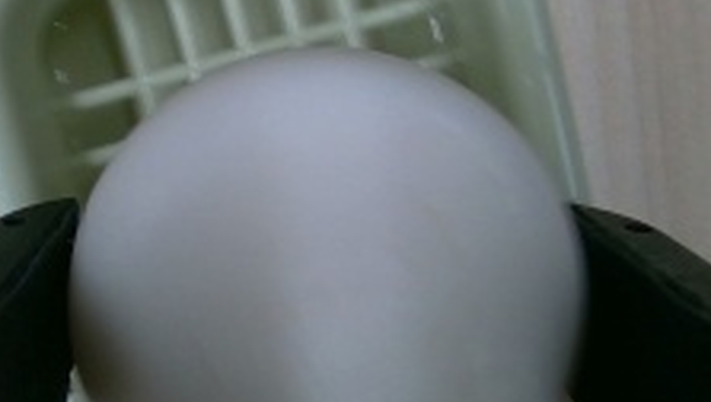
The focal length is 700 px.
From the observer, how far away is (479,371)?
0.225 feet

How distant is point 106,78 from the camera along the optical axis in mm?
118

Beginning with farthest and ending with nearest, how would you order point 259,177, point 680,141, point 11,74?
1. point 680,141
2. point 11,74
3. point 259,177

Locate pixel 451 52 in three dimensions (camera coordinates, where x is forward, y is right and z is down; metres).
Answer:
(0.110, 0.014, -0.023)

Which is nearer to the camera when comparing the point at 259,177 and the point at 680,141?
the point at 259,177

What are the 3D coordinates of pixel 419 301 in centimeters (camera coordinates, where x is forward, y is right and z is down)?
(6.6, 0.6, 0.9)

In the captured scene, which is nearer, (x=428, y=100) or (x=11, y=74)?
(x=428, y=100)

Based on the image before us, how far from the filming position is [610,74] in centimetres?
13.9

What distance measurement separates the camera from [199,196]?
0.06 metres

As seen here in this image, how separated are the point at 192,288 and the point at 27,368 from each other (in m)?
0.02

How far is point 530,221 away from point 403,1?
0.06 metres

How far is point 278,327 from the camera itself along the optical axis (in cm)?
6.5

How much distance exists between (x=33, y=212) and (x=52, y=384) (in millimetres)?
23

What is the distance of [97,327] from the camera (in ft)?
0.22

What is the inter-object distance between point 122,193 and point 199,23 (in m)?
0.06

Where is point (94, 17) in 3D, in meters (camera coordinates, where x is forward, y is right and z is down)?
(0.116, -0.046, -0.032)

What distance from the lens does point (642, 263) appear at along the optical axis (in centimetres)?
8.1

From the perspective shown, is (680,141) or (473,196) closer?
(473,196)

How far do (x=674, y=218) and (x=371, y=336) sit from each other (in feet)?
0.33

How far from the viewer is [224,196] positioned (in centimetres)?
6.4

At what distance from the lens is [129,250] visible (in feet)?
0.21

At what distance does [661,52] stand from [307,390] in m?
0.11

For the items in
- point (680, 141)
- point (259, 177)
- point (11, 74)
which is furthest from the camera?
point (680, 141)
